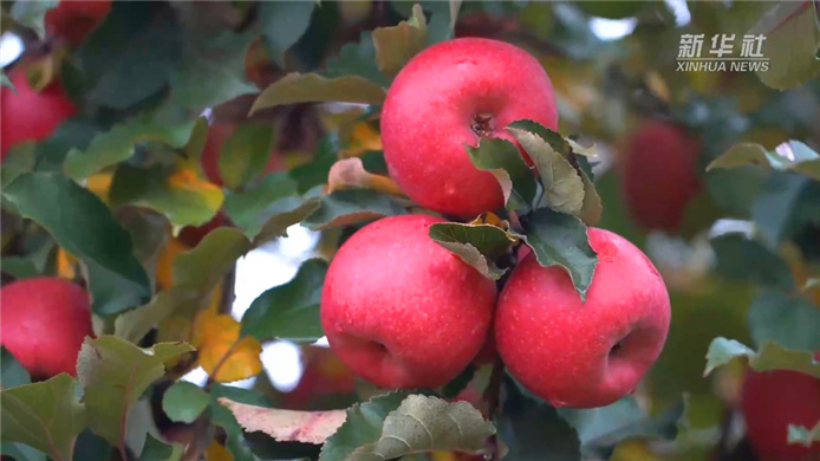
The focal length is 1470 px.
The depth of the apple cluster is 0.64 metres.
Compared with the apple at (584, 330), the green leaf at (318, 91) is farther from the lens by 0.11 metres.
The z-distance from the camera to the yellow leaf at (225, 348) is 0.76 metres.
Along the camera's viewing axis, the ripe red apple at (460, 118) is 0.66 metres out.
